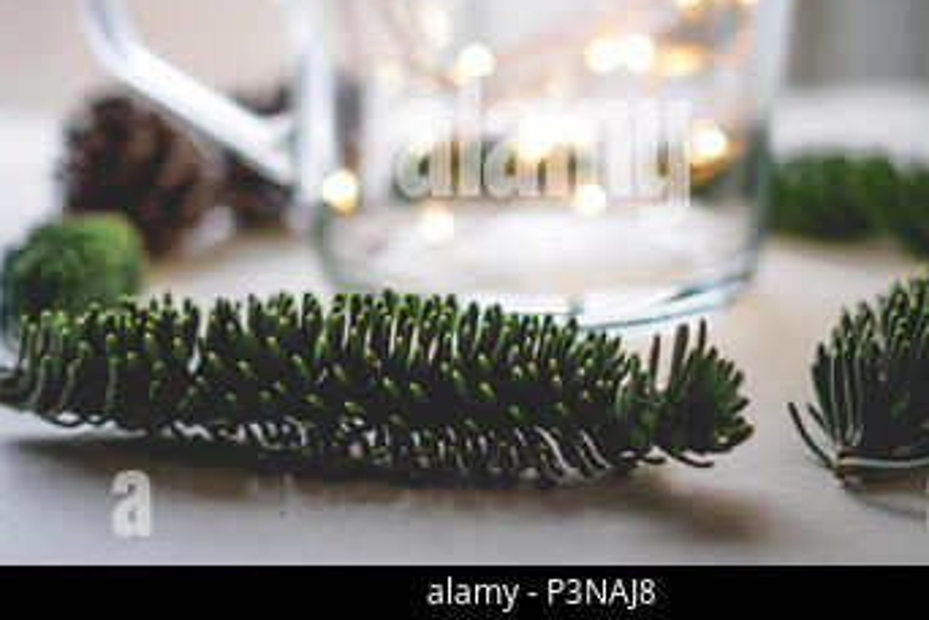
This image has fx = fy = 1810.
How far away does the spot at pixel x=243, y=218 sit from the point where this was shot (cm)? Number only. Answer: 39.8
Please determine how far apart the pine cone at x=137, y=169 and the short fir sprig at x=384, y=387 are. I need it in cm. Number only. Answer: 13.6
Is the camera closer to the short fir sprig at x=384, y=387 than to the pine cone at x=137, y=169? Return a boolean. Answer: True
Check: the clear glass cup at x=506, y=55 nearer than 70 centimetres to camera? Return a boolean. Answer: True
